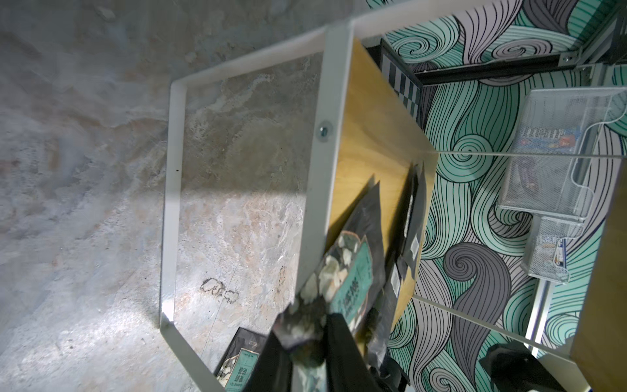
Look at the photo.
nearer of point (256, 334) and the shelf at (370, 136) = shelf at (370, 136)
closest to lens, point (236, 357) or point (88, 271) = point (88, 271)
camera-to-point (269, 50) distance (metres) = 0.106
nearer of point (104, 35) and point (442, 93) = point (104, 35)
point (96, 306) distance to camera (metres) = 0.161
